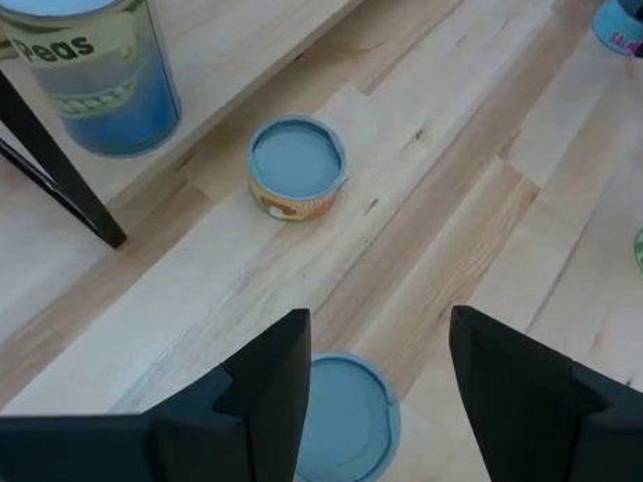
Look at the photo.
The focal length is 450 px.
**Question:** Could you tell me how far apart the small orange-labelled can at (296,165) and the point at (184,291) really are (millimeters)?
**Answer:** Roughly 108 millimetres

**Question:** How far apart, point to point, are the point at (164,200) and the point at (160,393) (millimeters)?
**Answer:** Roughly 126 millimetres

**Question:** I'm checking: the small orange-labelled can at (296,165) further than 700 millimetres from the camera?
**Answer:** No

**Question:** What is the Euclidean distance between the point at (463,79) and the point at (354,110) (millimeters)?
**Answer:** Roughly 107 millimetres

**Question:** Is the point at (184,291) out past 200 millimetres from the camera?
**Answer:** Yes

